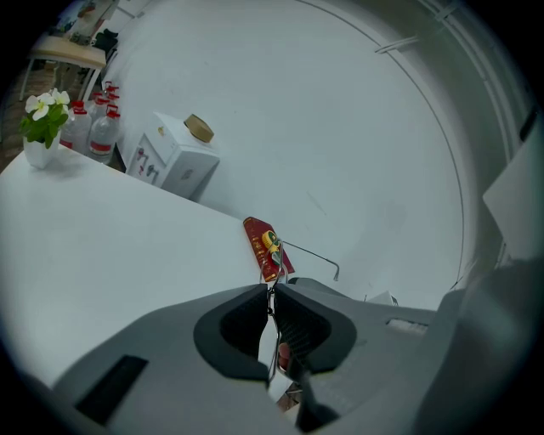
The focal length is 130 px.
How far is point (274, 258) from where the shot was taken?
487mm

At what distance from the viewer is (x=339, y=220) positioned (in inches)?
26.59

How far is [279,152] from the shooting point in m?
0.623

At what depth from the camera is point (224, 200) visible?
2.425ft

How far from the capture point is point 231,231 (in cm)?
48.6

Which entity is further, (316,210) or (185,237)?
(316,210)

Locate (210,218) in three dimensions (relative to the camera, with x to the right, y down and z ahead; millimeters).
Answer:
(-218, 1, 430)

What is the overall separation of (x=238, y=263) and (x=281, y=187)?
44.8cm

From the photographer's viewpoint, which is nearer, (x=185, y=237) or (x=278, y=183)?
(x=185, y=237)

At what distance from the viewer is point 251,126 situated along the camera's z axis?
59.9 cm

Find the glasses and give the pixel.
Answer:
[310, 251]

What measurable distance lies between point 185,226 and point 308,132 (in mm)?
682

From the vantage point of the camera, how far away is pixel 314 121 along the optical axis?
0.550 m

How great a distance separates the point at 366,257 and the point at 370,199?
38.5 centimetres

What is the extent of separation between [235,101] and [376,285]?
1562 mm

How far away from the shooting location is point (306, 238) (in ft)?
2.406

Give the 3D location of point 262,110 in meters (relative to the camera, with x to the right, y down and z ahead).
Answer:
(-0.051, -0.580, 0.568)
